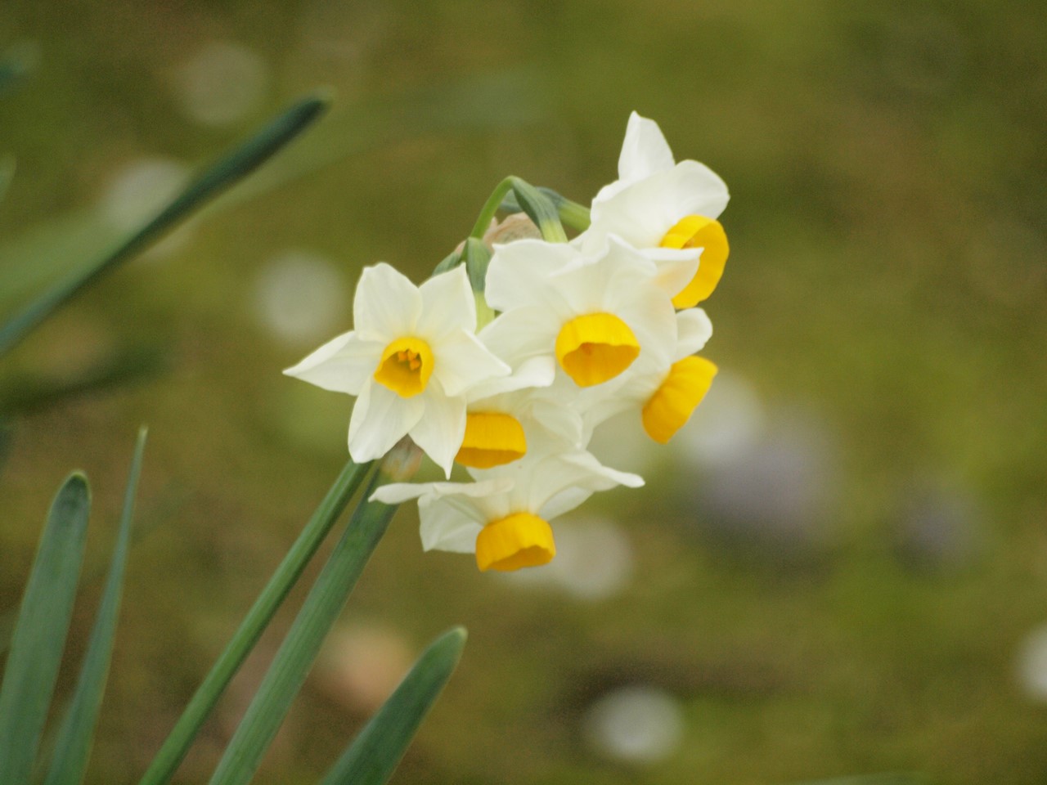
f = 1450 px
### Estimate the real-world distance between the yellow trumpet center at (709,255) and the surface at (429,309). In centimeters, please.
3.9 centimetres

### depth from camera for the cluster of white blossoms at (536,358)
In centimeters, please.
18.9 centimetres

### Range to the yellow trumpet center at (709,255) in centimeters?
19.6 centimetres

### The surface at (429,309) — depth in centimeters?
18.8 centimetres

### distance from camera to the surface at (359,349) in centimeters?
19.2 centimetres

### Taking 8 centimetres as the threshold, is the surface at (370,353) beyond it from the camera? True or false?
True

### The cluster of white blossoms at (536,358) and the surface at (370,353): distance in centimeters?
2.3 centimetres

